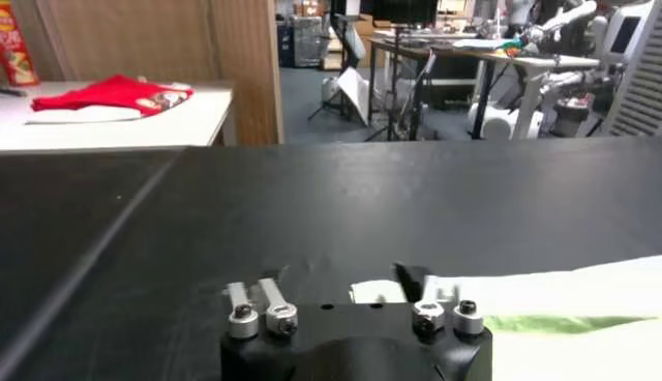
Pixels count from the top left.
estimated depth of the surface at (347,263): 0.308 metres.
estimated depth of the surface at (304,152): 0.529 metres.
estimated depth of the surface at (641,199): 0.418 metres.
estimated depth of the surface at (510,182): 0.452 metres.
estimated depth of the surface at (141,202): 0.395 metres.
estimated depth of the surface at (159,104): 0.736 metres.
